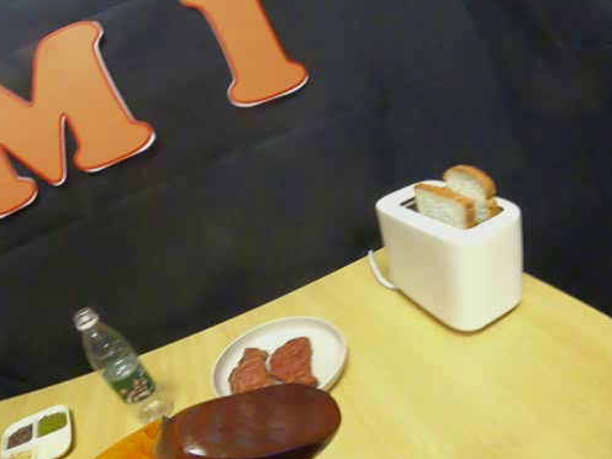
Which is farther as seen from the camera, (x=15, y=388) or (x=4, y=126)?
(x=15, y=388)

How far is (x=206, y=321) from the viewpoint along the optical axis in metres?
0.80

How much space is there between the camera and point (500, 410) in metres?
0.37

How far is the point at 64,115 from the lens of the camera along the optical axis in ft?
1.94

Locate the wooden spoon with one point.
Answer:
(242, 441)

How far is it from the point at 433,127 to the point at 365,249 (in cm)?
34.8

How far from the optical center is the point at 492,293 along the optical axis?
1.573 feet

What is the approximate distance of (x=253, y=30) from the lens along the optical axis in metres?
0.67

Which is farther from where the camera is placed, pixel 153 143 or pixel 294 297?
pixel 294 297

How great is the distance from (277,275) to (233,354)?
0.25 meters

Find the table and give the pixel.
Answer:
(544, 397)

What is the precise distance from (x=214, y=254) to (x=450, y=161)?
1.933 feet

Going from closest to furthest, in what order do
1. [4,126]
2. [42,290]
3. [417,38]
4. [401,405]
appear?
[401,405]
[4,126]
[42,290]
[417,38]

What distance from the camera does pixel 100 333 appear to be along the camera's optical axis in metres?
0.46

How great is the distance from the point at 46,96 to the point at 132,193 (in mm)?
271

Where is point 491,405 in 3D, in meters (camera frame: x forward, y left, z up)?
(0.382, -0.233, -0.217)

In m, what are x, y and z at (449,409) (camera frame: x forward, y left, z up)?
(0.404, -0.186, -0.229)

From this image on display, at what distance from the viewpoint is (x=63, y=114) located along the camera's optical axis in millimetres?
590

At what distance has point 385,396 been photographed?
18.09 inches
